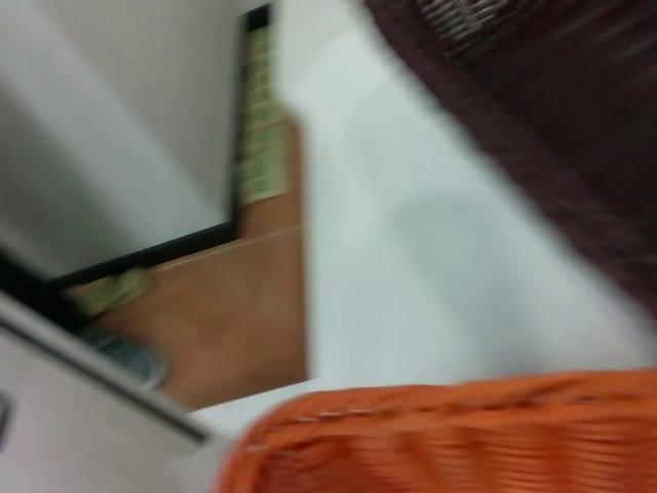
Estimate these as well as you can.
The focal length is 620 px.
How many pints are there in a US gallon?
There are 8 pints in a US gallon.
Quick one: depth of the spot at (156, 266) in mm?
1300 millimeters.
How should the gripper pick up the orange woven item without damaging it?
Grip it gently by its rim and lift it slowly so the weave doesn't bend.
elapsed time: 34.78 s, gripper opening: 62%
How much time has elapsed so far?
The elapsed time is 34.78 seconds.
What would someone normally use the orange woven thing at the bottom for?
Holding or storing items
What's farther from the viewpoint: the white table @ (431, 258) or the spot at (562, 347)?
The white table @ (431, 258) is further.
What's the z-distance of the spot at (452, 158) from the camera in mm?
Somewhere near 355 millimeters.
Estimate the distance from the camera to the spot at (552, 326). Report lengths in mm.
280 millimeters.
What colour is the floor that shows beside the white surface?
Brownish orange
